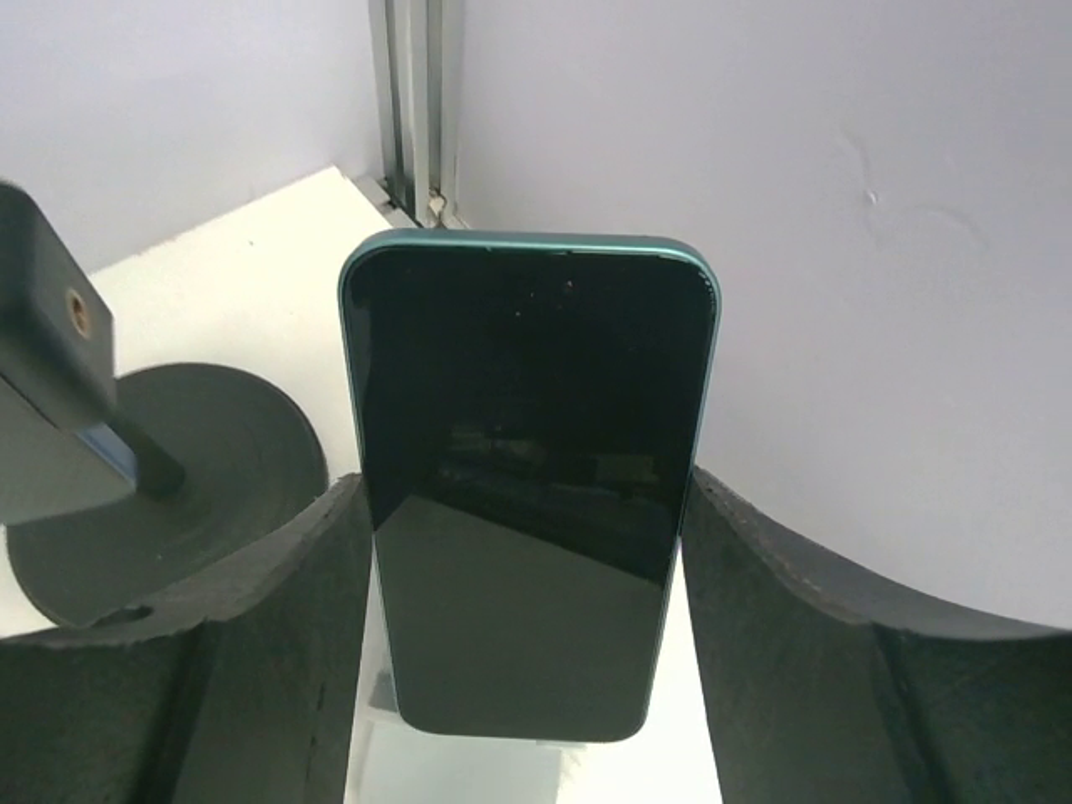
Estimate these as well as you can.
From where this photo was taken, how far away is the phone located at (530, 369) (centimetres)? ~12.1cm
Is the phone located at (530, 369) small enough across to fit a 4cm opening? No
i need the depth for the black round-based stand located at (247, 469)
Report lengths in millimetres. ~251mm
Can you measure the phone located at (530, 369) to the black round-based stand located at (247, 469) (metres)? ~0.173m
